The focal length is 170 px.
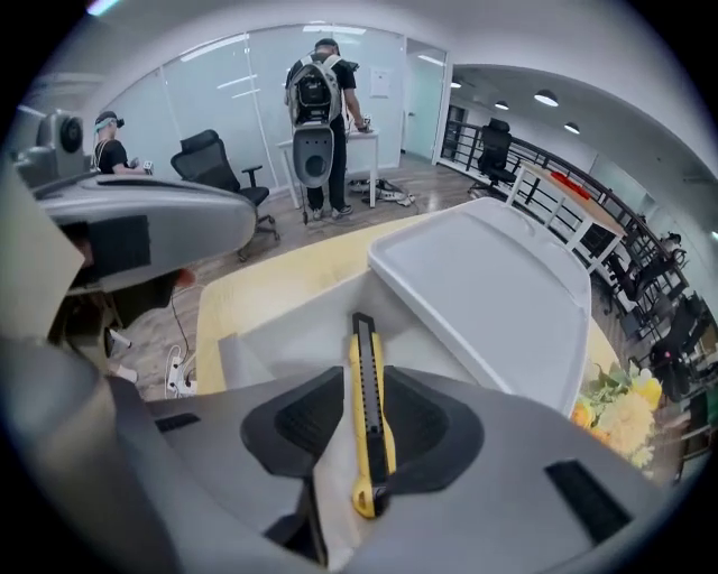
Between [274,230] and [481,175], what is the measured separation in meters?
3.863

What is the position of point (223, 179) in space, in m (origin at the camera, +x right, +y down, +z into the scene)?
(-1.371, -1.035, 1.224)

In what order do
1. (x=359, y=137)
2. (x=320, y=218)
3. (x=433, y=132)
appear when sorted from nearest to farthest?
(x=359, y=137) < (x=320, y=218) < (x=433, y=132)

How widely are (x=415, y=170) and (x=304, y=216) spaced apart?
98.23 inches

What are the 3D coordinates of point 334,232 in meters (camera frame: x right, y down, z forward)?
(-0.280, -0.514, 1.602)

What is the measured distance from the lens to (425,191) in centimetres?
222.1

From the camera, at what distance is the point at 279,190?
241.4cm

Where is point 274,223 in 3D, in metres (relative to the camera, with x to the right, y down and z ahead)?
(-1.034, -0.714, 1.772)

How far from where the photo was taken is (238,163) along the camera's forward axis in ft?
5.984

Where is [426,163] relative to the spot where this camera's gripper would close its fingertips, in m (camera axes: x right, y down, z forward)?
(1.462, -2.865, 3.172)

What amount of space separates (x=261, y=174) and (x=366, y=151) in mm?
1768

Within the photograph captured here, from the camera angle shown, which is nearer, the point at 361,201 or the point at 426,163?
the point at 361,201

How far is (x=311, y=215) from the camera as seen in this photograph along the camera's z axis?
5.930 feet

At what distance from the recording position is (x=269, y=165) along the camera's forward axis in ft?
6.809

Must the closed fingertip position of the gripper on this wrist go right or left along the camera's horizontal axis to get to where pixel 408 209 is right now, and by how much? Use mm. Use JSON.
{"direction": "right", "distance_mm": 539}

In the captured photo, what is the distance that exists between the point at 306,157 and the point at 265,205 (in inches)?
53.42

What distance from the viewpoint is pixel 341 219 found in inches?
68.49

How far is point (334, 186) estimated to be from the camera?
59.28 inches

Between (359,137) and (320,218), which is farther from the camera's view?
(320,218)

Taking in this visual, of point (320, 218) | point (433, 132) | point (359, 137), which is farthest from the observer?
point (433, 132)

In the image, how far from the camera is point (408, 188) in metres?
2.249

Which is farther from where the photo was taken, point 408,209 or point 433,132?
point 433,132

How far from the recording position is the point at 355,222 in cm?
169.6

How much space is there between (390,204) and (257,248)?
1574 mm

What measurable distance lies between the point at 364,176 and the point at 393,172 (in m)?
0.601

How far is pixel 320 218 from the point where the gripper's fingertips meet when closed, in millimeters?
1875
